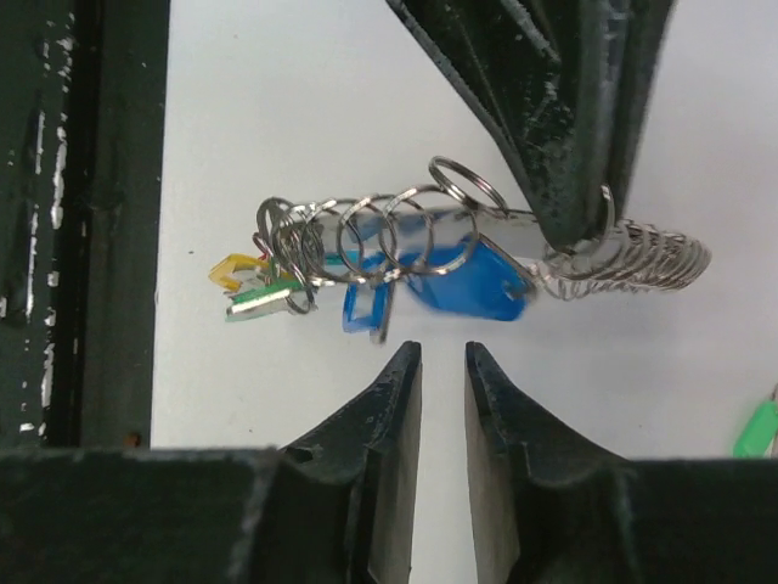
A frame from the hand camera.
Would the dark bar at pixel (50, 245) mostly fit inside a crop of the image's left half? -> Yes
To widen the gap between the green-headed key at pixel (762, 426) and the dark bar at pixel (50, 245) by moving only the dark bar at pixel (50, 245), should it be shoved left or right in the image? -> Left
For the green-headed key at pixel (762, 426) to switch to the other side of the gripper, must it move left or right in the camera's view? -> Left
